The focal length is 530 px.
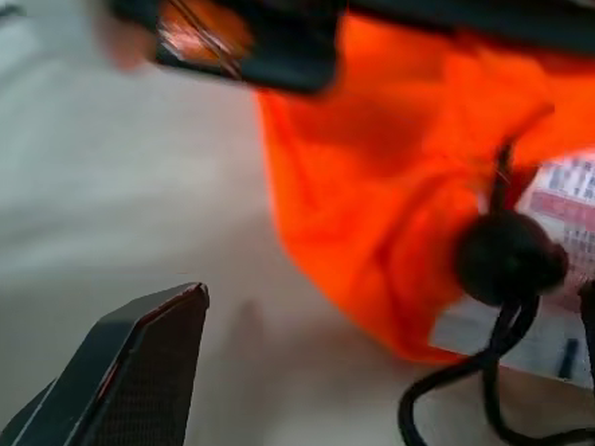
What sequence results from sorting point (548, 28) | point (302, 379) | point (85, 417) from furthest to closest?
point (302, 379), point (548, 28), point (85, 417)

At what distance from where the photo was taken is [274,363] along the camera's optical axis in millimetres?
122

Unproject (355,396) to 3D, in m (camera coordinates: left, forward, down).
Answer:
(-0.013, 0.114, 0.038)

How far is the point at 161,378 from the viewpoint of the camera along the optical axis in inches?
3.14

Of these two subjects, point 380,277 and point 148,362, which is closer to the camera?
point 148,362

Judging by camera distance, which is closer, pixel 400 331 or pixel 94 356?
pixel 94 356

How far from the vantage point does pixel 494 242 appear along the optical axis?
0.10 meters

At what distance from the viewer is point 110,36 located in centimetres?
7.9

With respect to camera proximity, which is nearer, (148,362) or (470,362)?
(148,362)

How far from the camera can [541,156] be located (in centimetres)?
10.9

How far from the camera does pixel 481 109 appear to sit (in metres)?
0.11

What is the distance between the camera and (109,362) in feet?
0.23

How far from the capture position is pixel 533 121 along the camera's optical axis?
107 millimetres

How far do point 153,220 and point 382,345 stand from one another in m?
0.07

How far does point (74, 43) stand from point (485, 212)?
0.08 meters

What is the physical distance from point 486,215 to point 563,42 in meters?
0.03

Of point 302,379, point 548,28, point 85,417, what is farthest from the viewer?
point 302,379

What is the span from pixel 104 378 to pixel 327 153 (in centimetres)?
7.1

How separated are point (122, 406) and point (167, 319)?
0.061 feet

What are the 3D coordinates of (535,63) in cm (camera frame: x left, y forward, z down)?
(-4.4, 9.5, -2.9)

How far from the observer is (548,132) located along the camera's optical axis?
107 mm

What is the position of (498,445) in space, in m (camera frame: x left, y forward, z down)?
(-0.040, 0.101, 0.045)
